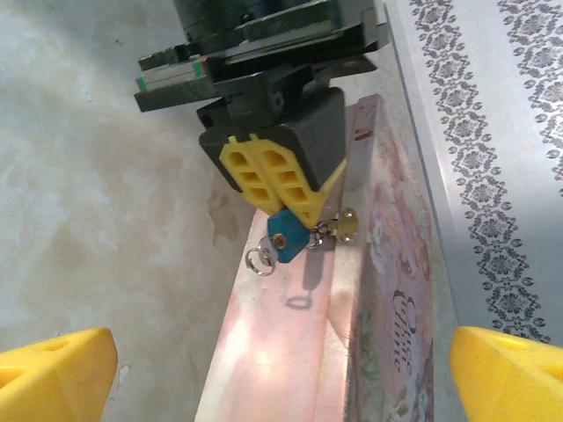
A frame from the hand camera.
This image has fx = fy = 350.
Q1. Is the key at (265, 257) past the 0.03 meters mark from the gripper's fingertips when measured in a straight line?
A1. Yes

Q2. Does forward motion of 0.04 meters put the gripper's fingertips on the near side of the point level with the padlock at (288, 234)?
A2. Yes

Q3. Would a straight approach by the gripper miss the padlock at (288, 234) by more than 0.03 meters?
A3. No

